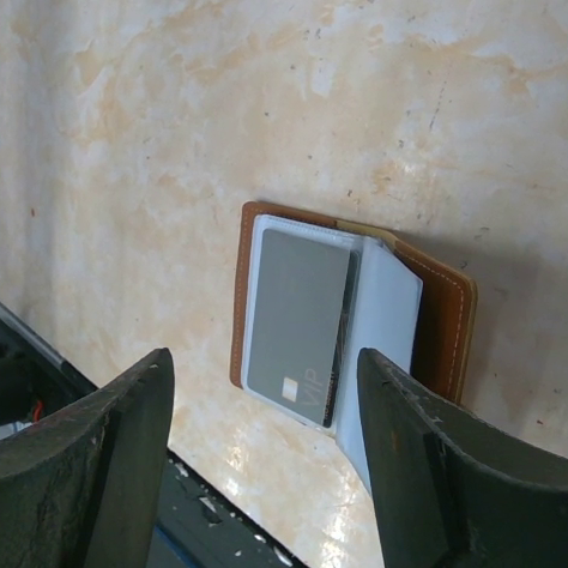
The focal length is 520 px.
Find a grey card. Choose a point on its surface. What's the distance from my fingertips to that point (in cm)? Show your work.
Where the fingertips would meet: pixel (265, 358), depth ≈ 14.9 cm
Grey card: pixel (306, 267), depth ≈ 23.8 cm
Forward = object depth − fingertip depth = 23.8 − 14.9 = 8.9 cm
Right of the fingertips ≈ 1.6 cm
Down from the fingertips ≈ -2.9 cm
Total distance = √(forward² + right² + down²) = √(8.9² + 1.6² + (-2.9)²) = 9.5 cm
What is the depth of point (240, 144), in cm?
27.4
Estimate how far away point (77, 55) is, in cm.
37.7
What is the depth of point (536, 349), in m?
0.184
